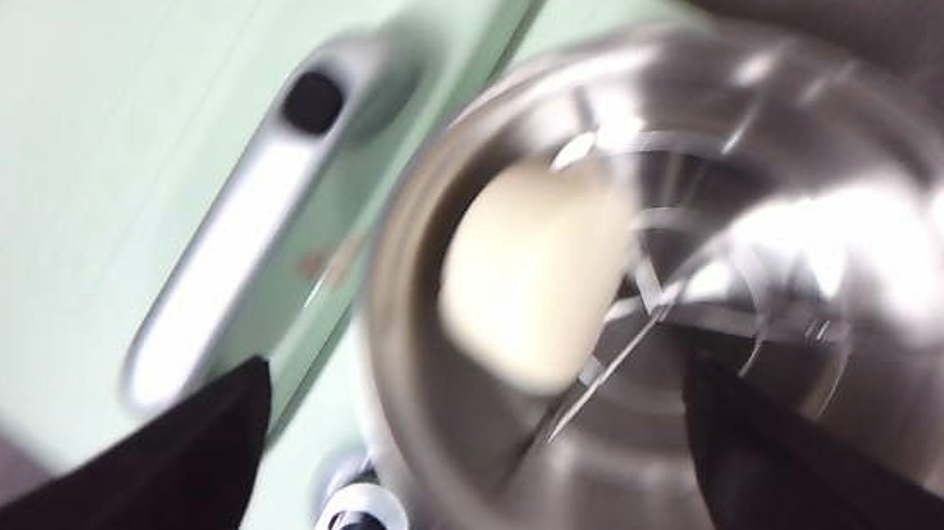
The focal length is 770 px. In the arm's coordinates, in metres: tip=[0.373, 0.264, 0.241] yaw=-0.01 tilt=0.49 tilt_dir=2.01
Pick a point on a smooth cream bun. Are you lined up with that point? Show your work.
Smooth cream bun: at (532, 275)
Spot straight below the gripper: (547, 327)
Offset right in the image ≈ -0.003 m
Offset up in the image ≈ 0.014 m
Image right, in the arm's axes = (cos(yaw), sin(yaw)) = (cos(-0.01), sin(-0.01)) = (1.000, -0.010)
Image up, in the arm's axes = (-sin(yaw), cos(yaw)) = (0.010, 1.000)
Move = offset right * image right + offset up * image up = -0.003 * (1.000, -0.010) + 0.014 * (0.010, 1.000) = (-0.003, 0.014) m
Target = tip + move = (0.373, 0.264) + (-0.003, 0.014) = (0.370, 0.278) m
Length of the move = sqrt((-0.003)^2 + 0.014^2) = 0.014 m
Lined up (within 0.02 m)? 0.014 < 0.02, so yes
